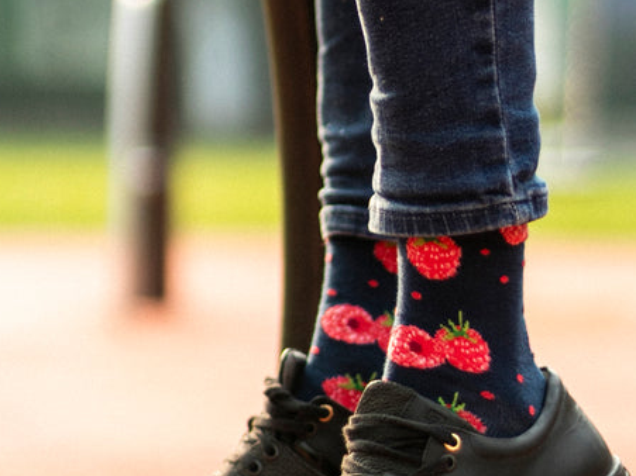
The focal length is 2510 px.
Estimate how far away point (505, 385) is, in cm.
147.9
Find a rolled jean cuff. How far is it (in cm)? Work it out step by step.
Location: (457, 216)
Endpoints: (368, 226), (547, 207)
Span in pixels = sqrt((547 - 368)^2 + (226 - 207)^2) = 180 px
Real span ≈ 10.3 cm
Distance from the camera = focal length * real span / span in pixels = 2510 * 10.3 / 180 = 143.6 cm
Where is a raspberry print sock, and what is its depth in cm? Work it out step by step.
Location: (467, 328)
Endpoints: (444, 237), (494, 435)
Span in pixels = sqrt((494 - 444)^2 + (435 - 237)^2) = 204 px
Real span ≈ 11.9 cm
Distance from the camera = focal length * real span / span in pixels = 2510 * 11.9 / 204 = 146.4 cm
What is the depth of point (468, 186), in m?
1.415
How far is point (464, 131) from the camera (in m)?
1.409
